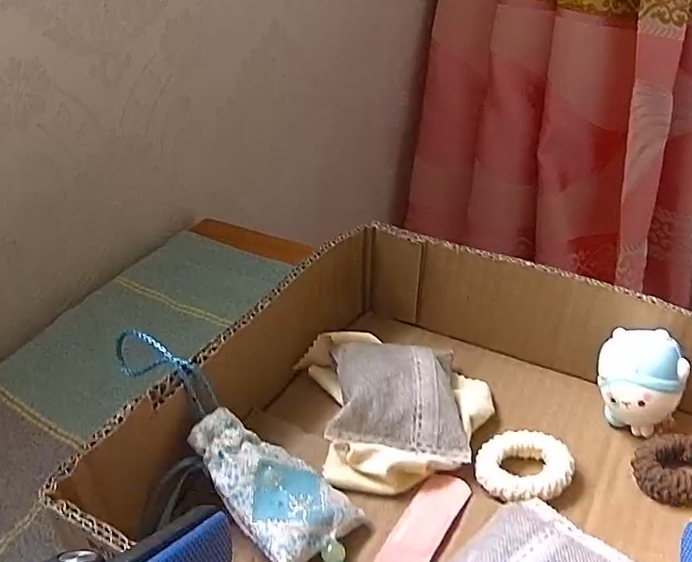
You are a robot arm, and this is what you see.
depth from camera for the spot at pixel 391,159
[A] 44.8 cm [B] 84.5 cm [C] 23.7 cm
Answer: B
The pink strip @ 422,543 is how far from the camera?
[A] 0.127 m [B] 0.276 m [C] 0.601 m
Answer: B
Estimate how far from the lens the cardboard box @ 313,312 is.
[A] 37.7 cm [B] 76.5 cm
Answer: A
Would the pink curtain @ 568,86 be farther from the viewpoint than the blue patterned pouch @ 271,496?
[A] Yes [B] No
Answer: A
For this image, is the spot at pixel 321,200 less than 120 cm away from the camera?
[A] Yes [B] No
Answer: A
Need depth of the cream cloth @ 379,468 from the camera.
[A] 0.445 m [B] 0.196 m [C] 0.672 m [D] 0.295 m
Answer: D
